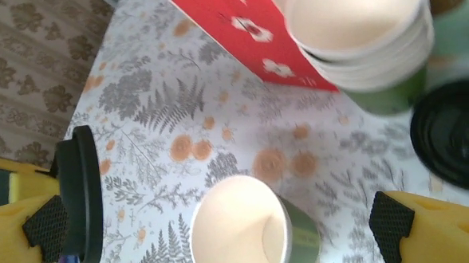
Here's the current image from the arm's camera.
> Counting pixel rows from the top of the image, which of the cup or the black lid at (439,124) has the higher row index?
the cup
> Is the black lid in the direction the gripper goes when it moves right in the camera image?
yes
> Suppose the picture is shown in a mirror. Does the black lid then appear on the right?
no
